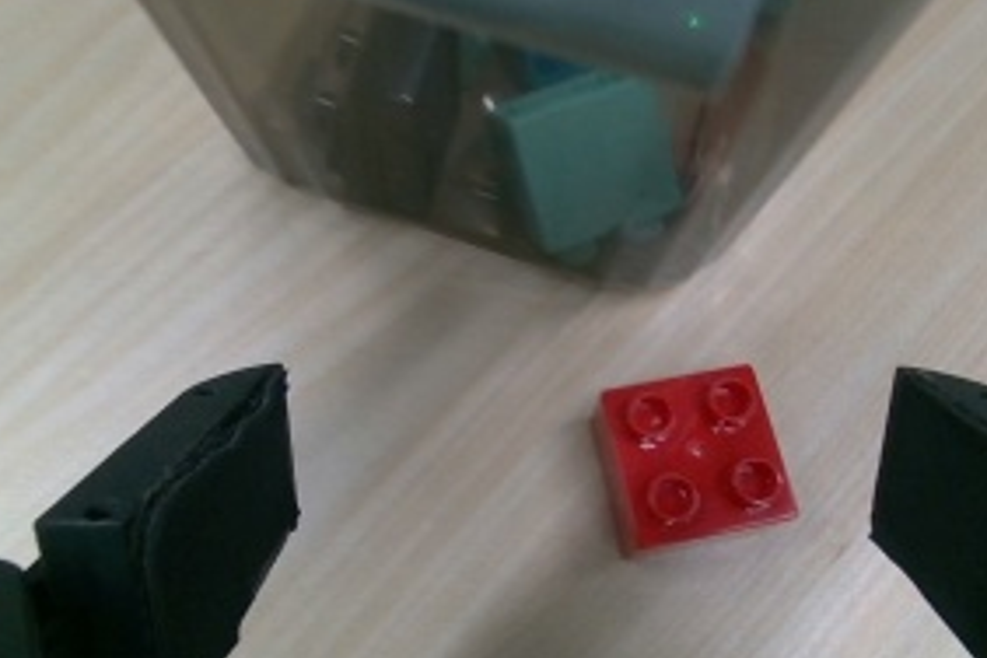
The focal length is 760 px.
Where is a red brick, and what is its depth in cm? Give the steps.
Pixel: (694, 460)
Edges: (674, 378), (710, 535)
Apparent size = √((710 - 674)² + (535 - 378)²) = 161 px
Physical size ≈ 3.1 cm
Distance from the camera = focal length × physical size / apparent size = 760 × 3.1 / 161 = 14.6 cm
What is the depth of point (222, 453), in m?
0.08
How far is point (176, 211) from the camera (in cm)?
18.5
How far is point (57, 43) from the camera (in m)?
0.20
